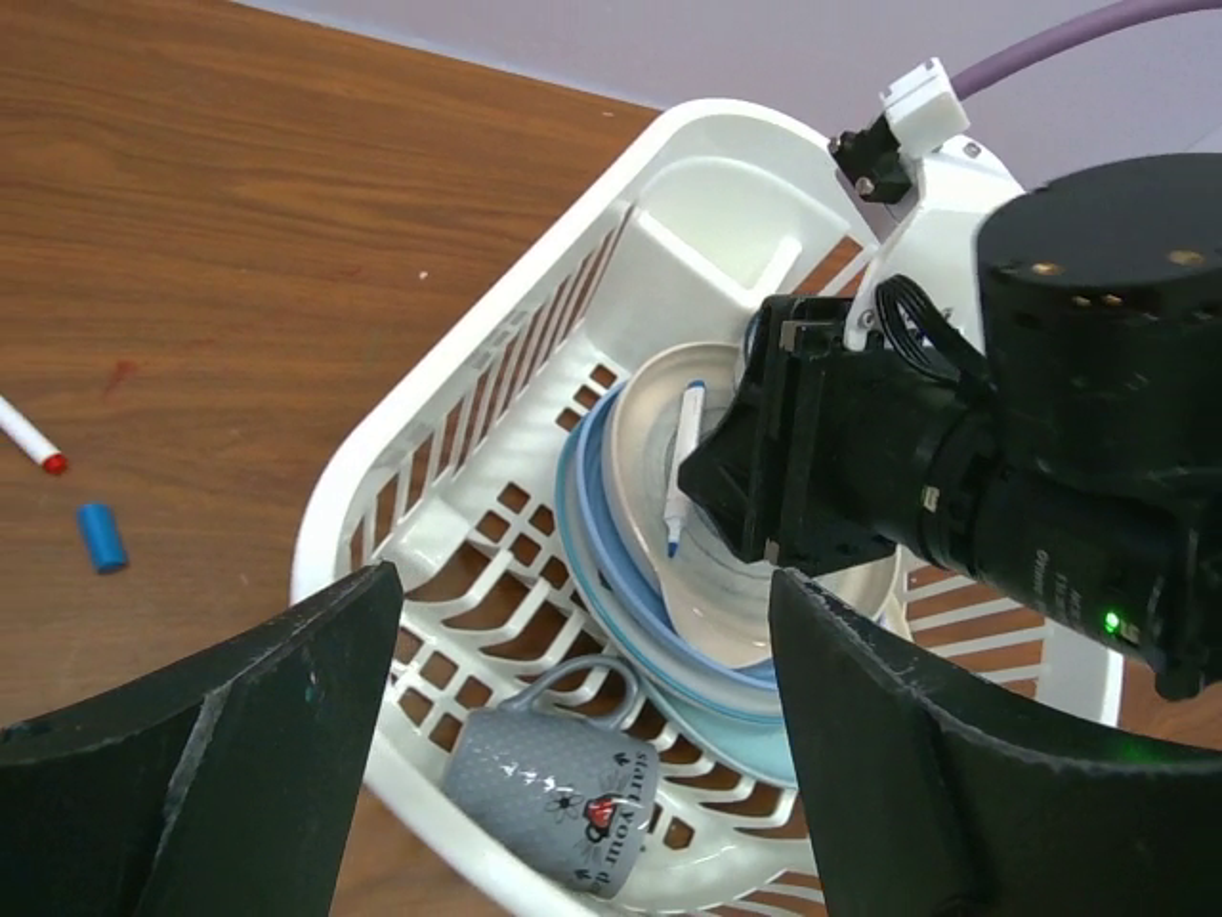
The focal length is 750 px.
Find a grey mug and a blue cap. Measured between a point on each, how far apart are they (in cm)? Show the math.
Grey mug: at (562, 788), depth ≈ 31.1 cm
Blue cap: at (96, 516), depth ≈ 33.8 cm
Gap across the image ≈ 24.3 cm
Depth gap = 33.8 - 31.1 = 2.7 cm
Distance = √(gap across the image² + depth gap²) = √(24.3² + 2.7²) = 24.4 cm
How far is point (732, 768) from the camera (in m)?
0.355
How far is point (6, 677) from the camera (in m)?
0.308
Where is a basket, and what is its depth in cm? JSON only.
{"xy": [722, 211], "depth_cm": 44.3}
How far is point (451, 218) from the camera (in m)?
0.499
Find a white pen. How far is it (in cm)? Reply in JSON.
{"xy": [694, 396], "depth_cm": 42.8}
